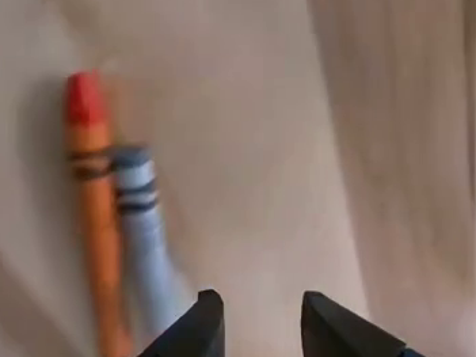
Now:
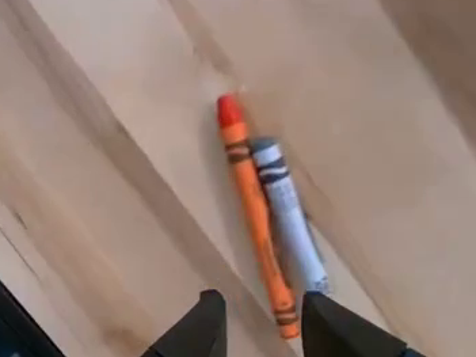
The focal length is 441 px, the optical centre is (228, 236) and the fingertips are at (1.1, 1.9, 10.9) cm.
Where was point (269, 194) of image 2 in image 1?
[126, 229]
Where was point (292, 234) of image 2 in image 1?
[150, 281]
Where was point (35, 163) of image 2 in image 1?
out of view
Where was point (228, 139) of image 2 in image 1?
[77, 144]
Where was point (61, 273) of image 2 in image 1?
out of view
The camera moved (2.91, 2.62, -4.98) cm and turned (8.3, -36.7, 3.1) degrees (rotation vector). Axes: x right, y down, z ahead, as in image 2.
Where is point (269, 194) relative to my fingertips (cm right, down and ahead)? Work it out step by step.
Match in image 1: (126, 229)
Lens distortion: small
Corrected for the turn = (126, 229) rotated by (-8.3, 36.7, -3.1) degrees = (424, 295)
Shift in x = 424 - 269 = 155 px
Pixels from centre = 424 - 228 = 196 px
Depth = (focal length * move right - pixels from centre * move ahead) / shift = (441 * 2.91 - 196 * (-4.98)) / 155 = (1283.31 - (-976.08)) / 155 = 2259.39 / 155 = 14.6 cm
Right of the camera = (x - centre x) * depth / focal length = (269 - 228) * 14.6 / 441 = 1.4 cm
Down from the camera = (y - centre y) * depth / focal length = (194 - 236) * 14.6 / 441 = -1.4 cm
Offset = (right, down, depth) - fingertips = (1.4, -1.4, 14.6) - (1.1, 1.9, 10.9) = (0.3, -3.3, 3.7) cm
Would closing now pinch that exact spot? no
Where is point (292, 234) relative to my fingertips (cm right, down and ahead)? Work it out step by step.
Match in image 1: (150, 281)
Lens distortion: small
Corrected for the turn = (150, 281) rotated by (-8.3, 36.7, -3.1) degrees = (457, 354)
Shift in x = 457 - 292 = 165 px
Pixels from centre = 457 - 228 = 229 px
Depth = (focal length * move right - pixels from centre * move ahead) / shift = (441 * 2.91 - 229 * (-4.98)) / 165 = (1283.31 - (-1140.42)) / 165 = 2423.73 / 165 = 14.7 cm
Right of the camera = (x - centre x) * depth / focal length = (292 - 228) * 14.7 / 441 = 2.1 cm
Down from the camera = (y - centre y) * depth / focal length = (234 - 236) * 14.7 / 441 = -0.1 cm
Offset = (right, down, depth) - fingertips = (2.1, -0.1, 14.7) - (1.1, 1.9, 10.9) = (1.0, -2.0, 3.8) cm
Would closing now pinch that exact spot? no
